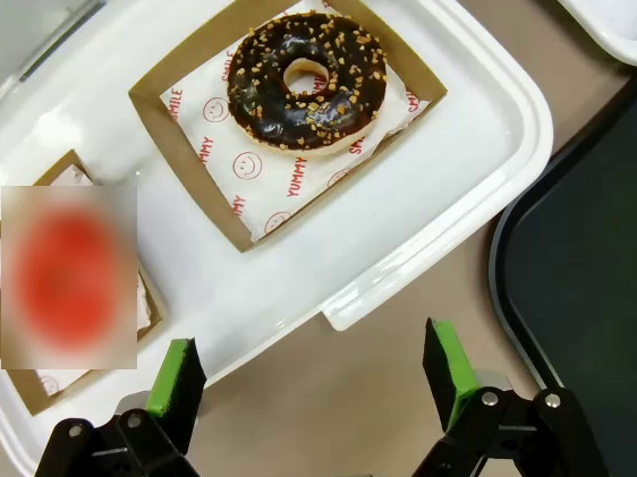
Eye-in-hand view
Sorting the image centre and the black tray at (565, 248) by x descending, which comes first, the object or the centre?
the object
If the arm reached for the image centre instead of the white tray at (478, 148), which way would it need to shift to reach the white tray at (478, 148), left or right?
right
